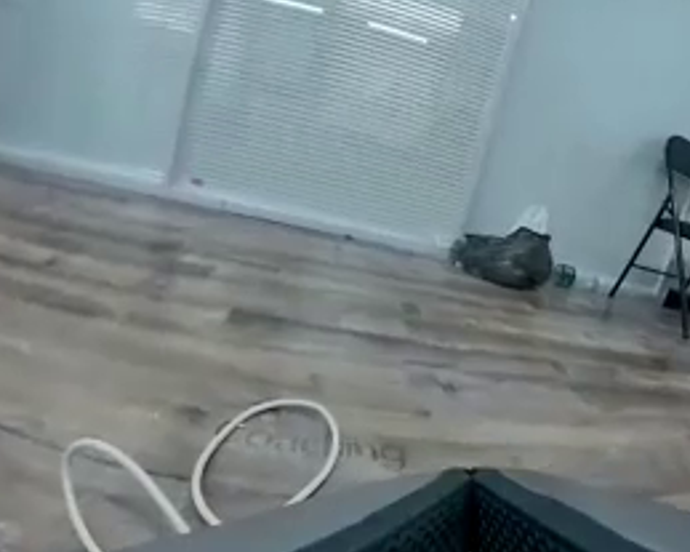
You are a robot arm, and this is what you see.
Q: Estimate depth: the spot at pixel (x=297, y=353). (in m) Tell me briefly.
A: It's about 0.62 m away.
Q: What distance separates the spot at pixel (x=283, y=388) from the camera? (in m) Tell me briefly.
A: Looks like 0.53 m.
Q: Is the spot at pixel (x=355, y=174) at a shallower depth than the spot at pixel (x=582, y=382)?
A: No.
